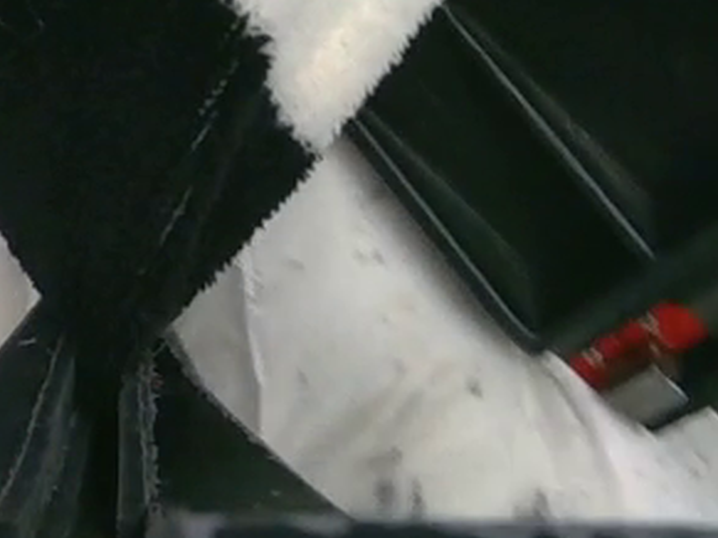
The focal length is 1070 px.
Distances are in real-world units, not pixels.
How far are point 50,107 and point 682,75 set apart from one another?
92 mm

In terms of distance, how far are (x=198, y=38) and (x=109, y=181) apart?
2.1 centimetres

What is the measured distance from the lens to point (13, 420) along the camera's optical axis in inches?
3.66

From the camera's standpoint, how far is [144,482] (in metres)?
0.083

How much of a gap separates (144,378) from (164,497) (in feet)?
0.094

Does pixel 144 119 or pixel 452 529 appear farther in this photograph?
pixel 144 119

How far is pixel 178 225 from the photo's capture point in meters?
0.131

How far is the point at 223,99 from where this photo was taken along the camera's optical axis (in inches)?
5.15

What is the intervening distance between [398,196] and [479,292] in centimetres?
2.0

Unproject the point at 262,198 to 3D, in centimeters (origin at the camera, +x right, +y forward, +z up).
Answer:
(-1.3, 13.6, 0.9)

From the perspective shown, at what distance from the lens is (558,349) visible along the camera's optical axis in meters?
0.178

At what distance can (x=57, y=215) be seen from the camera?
134 millimetres

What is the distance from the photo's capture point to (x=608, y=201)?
0.560ft

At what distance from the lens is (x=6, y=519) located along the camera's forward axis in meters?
0.071

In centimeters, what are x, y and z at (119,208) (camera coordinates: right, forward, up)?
(-3.0, 13.2, 0.8)

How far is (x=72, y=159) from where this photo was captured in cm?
13.4

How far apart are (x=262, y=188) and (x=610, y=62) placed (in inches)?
2.46

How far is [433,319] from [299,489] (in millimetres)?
105

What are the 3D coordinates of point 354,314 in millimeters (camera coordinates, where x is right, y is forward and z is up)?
(-2, 187, -8)
